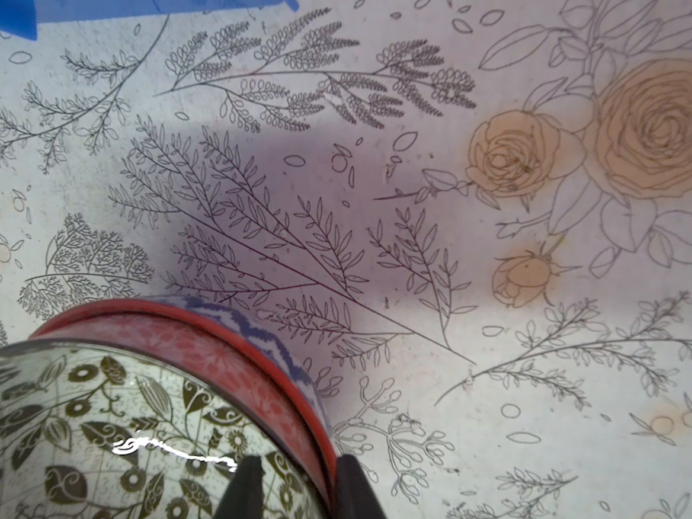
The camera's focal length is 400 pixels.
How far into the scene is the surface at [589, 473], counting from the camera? 6.3 inches
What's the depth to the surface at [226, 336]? 4.0 inches
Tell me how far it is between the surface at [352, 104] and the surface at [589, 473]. 6.0 inches
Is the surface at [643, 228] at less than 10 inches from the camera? Yep
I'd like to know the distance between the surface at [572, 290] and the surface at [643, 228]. 1.1 inches
